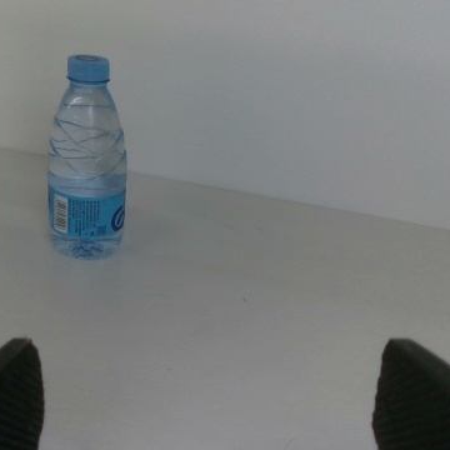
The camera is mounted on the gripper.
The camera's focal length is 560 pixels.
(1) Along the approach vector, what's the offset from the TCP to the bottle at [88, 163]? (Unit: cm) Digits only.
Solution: 32.9
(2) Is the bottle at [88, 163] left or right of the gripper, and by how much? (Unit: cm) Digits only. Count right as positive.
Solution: -8.3
